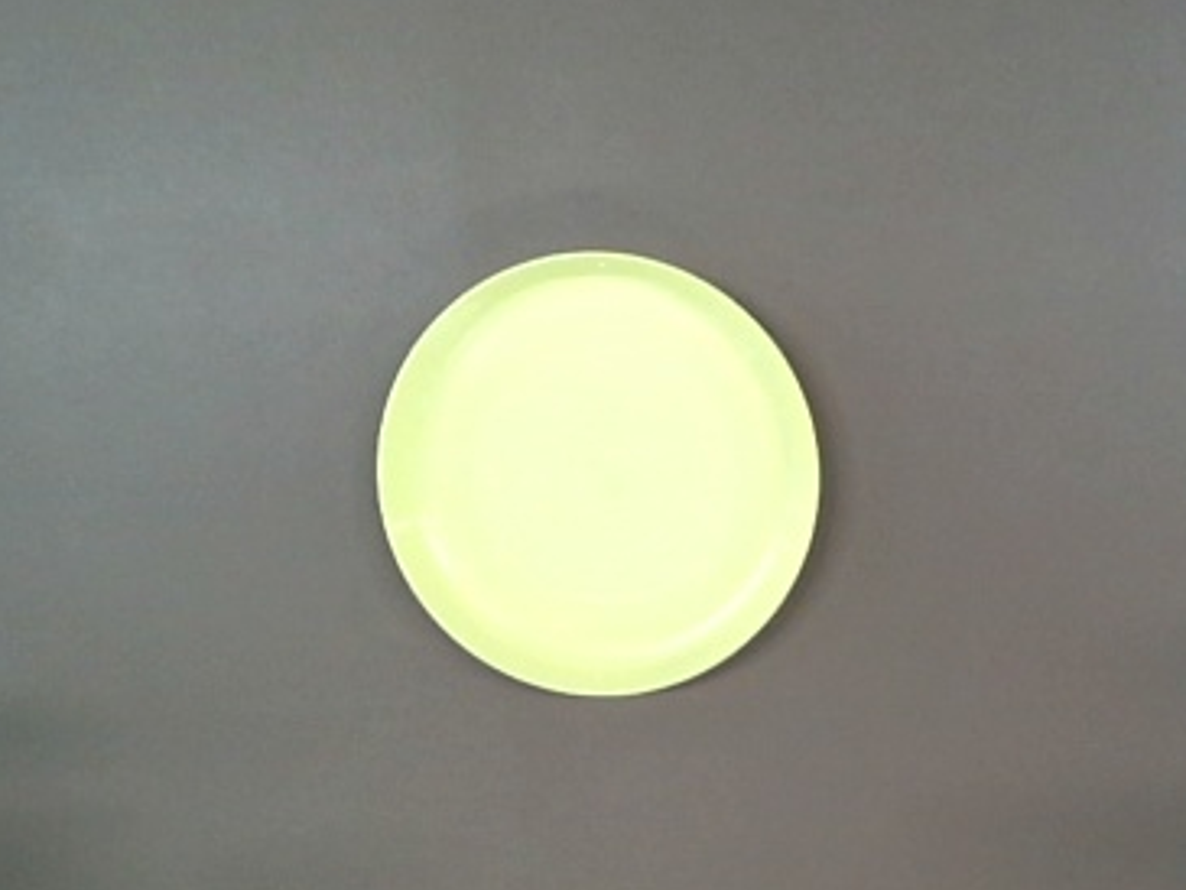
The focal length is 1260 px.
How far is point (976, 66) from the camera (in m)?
0.504
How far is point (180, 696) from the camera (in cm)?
56.0
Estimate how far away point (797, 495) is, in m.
0.527
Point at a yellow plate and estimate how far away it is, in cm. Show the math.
Location: (596, 479)
Edge pixels: (378, 474), (820, 474)
Size in pixels = 820 − 378 = 442 px
True size ≈ 18.5 cm
Distance = focal length × true size / size in pixels = 1260 × 18.5 / 442 = 52.7 cm
